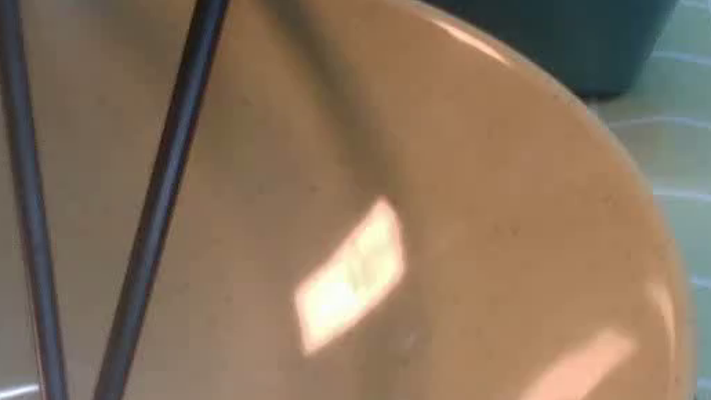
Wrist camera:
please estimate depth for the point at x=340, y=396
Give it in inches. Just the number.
11.2

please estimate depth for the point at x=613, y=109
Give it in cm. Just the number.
43.0

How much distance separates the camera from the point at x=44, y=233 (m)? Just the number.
0.284

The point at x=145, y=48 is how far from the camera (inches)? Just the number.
12.0

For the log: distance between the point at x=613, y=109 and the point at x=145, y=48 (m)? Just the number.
0.186

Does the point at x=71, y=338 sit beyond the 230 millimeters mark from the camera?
yes

